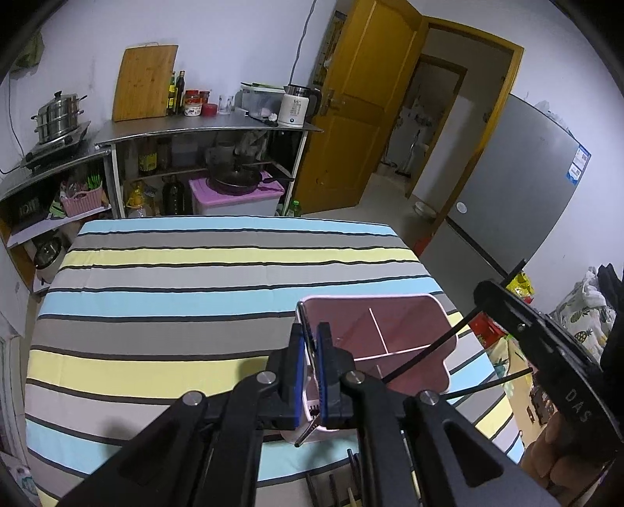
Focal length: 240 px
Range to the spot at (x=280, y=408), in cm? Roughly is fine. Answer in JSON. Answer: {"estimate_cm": 7}
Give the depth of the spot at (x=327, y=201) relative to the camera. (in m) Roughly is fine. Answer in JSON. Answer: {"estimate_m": 1.92}
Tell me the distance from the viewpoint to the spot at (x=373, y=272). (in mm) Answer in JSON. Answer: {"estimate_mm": 445}
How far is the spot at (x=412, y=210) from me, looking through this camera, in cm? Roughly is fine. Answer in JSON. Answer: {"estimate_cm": 264}
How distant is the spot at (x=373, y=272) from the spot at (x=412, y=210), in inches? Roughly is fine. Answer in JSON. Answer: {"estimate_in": 101}
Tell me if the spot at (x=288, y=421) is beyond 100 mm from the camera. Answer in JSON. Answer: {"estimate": false}
